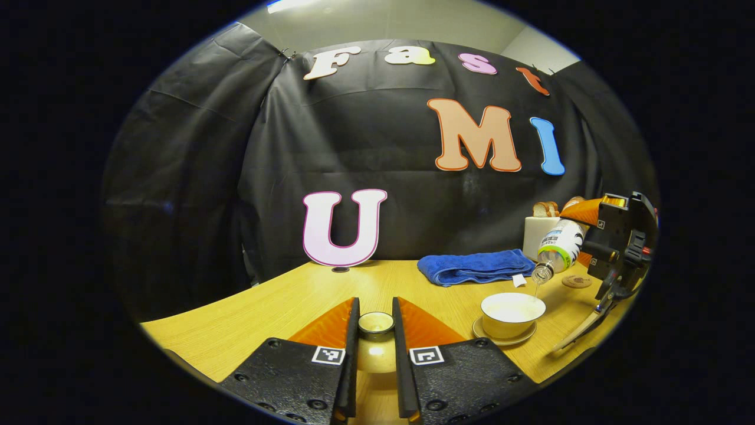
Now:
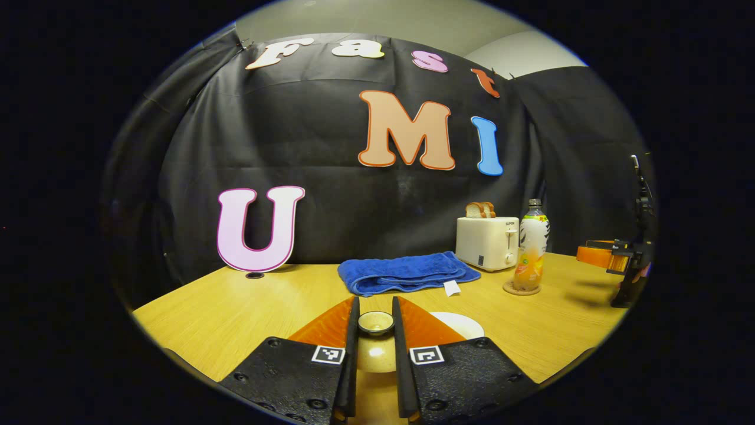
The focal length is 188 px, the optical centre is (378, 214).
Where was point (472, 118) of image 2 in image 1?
[530, 119]
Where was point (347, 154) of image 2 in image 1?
[423, 159]
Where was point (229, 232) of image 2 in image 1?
[315, 231]
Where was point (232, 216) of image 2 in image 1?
[318, 217]
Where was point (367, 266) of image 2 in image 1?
[445, 261]
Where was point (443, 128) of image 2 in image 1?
[507, 131]
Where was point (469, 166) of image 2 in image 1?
[534, 167]
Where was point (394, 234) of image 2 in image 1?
[468, 233]
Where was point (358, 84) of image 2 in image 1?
[422, 92]
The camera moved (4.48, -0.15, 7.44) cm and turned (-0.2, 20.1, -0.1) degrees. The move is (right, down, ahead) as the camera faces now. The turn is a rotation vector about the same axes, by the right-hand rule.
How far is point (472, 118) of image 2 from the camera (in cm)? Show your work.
In image 1: (530, 119)
Lens distortion: too large to triangulate
Depth by eye ≈ 79.9 cm
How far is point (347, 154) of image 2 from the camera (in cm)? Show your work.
In image 1: (423, 159)
Lens distortion: too large to triangulate
Depth by eye ≈ 67.4 cm
